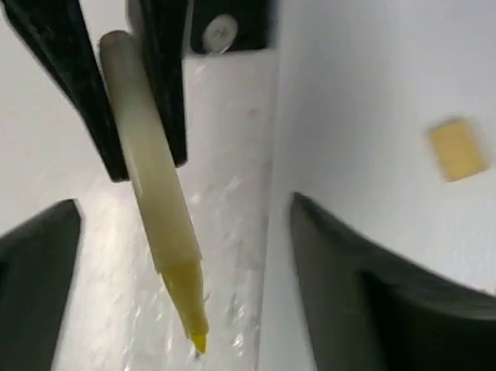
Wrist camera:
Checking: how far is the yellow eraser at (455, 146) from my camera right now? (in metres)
0.289 metres
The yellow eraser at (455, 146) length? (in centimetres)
3.3 centimetres
